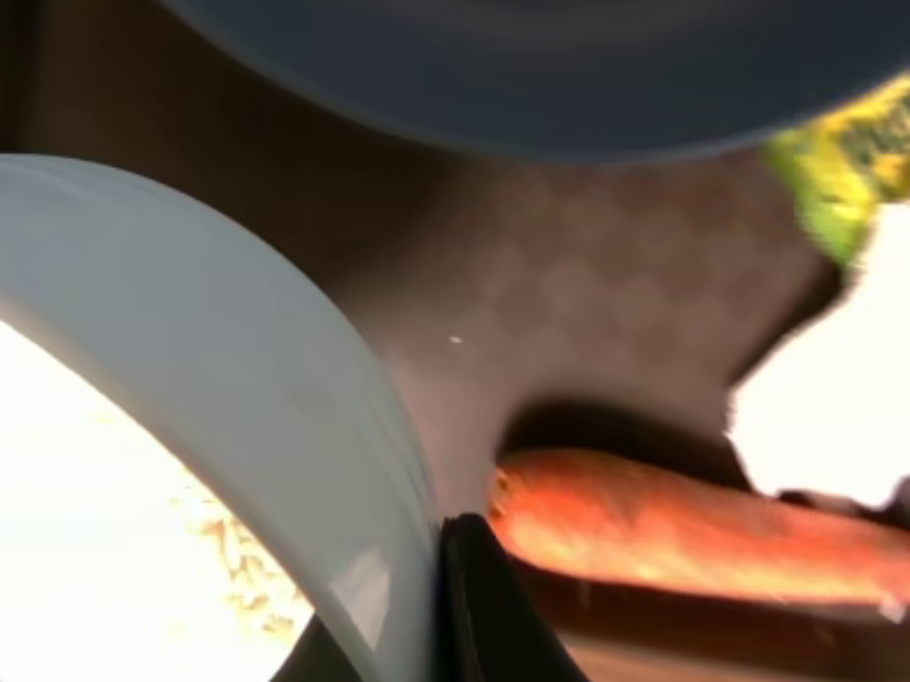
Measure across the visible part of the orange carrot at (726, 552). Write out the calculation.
True size ≈ 2.6 cm
Edge pixels: (719, 596), (736, 491)
Apparent size = √((736 − 719)² + (596 − 491)²) = 106 px
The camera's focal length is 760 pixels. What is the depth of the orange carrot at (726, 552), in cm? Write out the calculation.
Depth = focal length × true size / apparent size = 760 × 2.6 / 106 = 18.6 cm
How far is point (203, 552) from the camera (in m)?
0.12
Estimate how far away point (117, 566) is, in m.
0.12
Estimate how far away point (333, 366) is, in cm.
8.8
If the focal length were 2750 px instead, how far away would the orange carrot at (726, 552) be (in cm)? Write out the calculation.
Depth = focal length × true size / apparent size = 2750 × 2.6 / 106 = 67.5 cm
